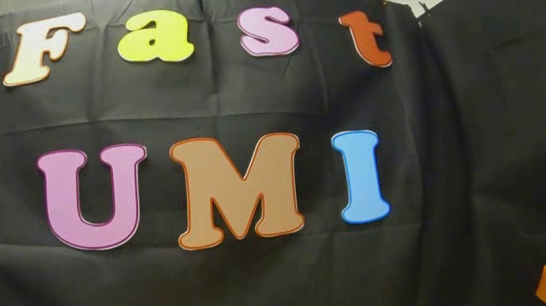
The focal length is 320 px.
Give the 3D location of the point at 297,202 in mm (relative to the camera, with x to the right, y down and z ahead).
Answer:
(65, 140, 777)

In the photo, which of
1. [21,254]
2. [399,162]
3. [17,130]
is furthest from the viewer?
[399,162]

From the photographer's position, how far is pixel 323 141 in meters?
0.82

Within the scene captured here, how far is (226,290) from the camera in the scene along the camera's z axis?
0.69 metres

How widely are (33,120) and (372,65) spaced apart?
1.03 metres

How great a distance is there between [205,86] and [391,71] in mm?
607

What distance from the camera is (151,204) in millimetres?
674

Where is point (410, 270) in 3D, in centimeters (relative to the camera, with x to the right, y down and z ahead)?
(43.2, 36.0, 78.7)

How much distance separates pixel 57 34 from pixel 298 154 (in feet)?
2.78

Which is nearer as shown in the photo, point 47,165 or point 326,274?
point 47,165

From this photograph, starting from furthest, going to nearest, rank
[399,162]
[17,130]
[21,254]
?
[399,162], [17,130], [21,254]

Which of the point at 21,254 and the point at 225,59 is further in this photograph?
the point at 225,59

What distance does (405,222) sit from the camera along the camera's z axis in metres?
0.81

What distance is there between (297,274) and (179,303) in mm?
313

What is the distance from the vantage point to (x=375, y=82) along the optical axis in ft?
2.99

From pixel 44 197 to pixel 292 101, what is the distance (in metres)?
0.72

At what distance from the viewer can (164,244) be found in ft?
2.19

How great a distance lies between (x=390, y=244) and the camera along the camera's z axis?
785 mm

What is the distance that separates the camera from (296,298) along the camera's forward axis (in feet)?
2.40

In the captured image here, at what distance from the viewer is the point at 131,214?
25.92 inches

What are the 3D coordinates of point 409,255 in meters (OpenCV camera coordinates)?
(0.418, 0.308, 0.793)

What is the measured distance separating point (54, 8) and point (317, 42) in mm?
907

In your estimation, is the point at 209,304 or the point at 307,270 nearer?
the point at 209,304
